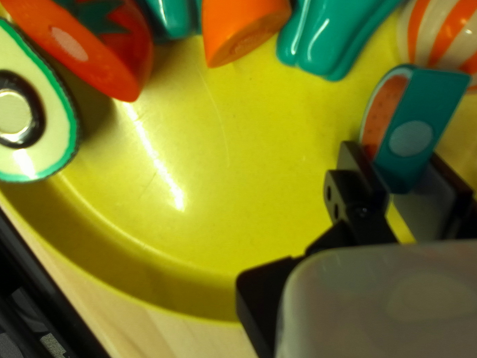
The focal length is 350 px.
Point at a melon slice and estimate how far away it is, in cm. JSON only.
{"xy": [433, 99], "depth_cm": 12.0}
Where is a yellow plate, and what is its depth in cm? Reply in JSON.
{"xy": [176, 266], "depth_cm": 19.5}
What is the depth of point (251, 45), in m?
0.137
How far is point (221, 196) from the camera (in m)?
0.179
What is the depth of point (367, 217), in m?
0.110
